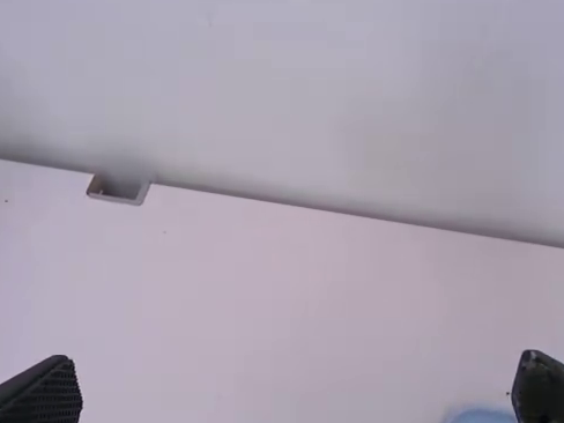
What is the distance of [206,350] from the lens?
1.335ft

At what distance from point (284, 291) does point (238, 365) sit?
8.2cm

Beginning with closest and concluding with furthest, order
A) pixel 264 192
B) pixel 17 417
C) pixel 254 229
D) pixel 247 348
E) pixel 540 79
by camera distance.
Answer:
pixel 17 417 < pixel 540 79 < pixel 247 348 < pixel 254 229 < pixel 264 192

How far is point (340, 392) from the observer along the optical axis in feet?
1.279

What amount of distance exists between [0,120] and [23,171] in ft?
0.196

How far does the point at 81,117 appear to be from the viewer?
47.8cm

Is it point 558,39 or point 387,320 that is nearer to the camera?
point 558,39

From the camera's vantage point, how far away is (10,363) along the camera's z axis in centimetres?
39.5

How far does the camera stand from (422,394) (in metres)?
0.390

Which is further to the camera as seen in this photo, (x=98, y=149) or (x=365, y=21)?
(x=98, y=149)

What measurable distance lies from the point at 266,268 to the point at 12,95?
317mm

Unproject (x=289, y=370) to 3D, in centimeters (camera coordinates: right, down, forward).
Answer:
(0.7, 14.0, 39.9)

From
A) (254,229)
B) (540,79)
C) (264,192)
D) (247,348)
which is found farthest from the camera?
(264,192)

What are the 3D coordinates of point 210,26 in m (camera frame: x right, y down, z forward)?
(-0.057, -0.148, 0.363)

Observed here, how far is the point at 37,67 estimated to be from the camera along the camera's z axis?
1.420 ft

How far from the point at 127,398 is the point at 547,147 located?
1.399 feet

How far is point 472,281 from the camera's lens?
454 millimetres

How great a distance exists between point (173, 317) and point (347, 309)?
163 mm

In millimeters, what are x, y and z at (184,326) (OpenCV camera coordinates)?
(-90, 106, 419)

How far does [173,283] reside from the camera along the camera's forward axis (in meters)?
0.443

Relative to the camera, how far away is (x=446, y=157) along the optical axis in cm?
43.1

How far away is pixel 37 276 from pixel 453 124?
16.38 inches

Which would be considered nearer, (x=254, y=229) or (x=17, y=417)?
(x=17, y=417)
